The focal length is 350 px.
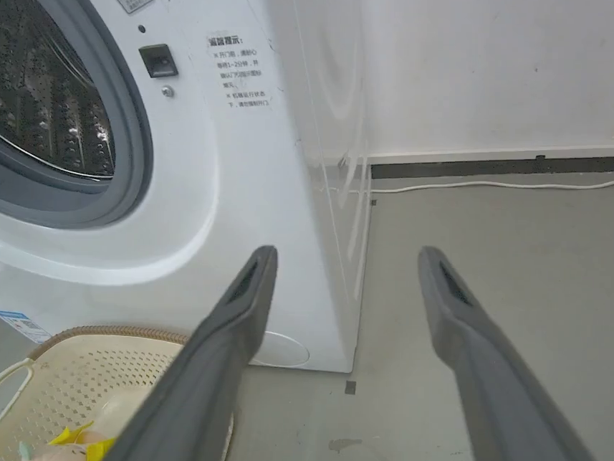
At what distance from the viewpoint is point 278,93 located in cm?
24.1

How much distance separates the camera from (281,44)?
8.89 inches

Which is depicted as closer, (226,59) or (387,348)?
(226,59)

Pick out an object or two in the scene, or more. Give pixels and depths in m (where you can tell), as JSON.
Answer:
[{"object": "thin white cable", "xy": [486, 183]}, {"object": "black skirting strip", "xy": [563, 165], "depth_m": 0.744}, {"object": "plain white wall", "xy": [527, 53], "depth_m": 0.633}]

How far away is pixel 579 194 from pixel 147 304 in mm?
862

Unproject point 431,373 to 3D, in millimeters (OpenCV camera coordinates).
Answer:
(193, 222, 525)

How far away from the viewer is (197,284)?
42.3 centimetres

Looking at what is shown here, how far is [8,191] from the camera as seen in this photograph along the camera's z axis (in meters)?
0.438

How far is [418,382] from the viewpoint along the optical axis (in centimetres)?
52.0

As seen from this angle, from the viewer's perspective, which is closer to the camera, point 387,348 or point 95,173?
point 95,173

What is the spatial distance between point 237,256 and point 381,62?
1.811 feet

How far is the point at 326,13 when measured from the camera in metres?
0.349

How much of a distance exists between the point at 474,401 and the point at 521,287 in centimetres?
63.7

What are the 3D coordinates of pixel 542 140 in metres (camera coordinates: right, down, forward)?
(0.520, -0.201, 0.728)

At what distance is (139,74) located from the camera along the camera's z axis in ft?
0.908

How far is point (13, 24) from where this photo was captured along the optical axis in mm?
447

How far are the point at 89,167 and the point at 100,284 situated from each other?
16.4 cm

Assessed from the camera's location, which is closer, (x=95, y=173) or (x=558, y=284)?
(x=95, y=173)
